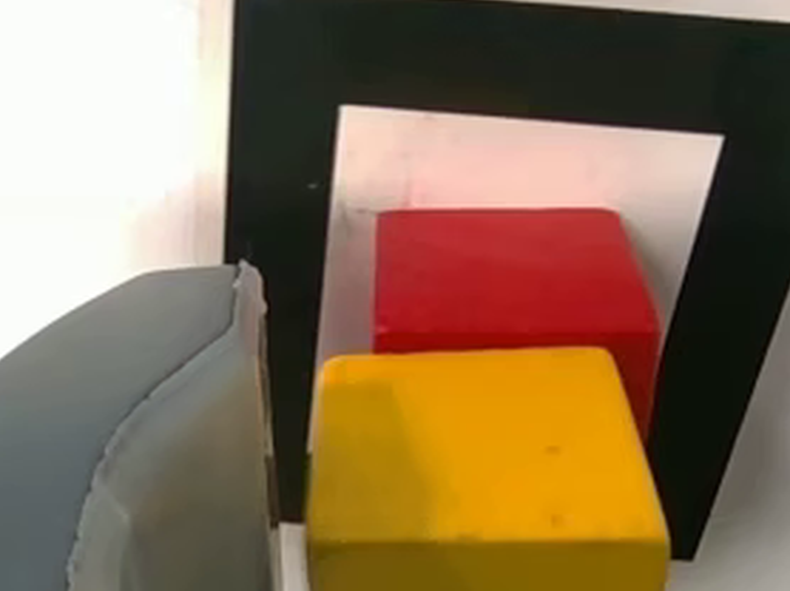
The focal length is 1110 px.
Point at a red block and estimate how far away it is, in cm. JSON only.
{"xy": [473, 277], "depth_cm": 16.8}
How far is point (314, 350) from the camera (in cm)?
20.5
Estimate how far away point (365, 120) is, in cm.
18.0
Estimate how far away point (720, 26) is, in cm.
16.7
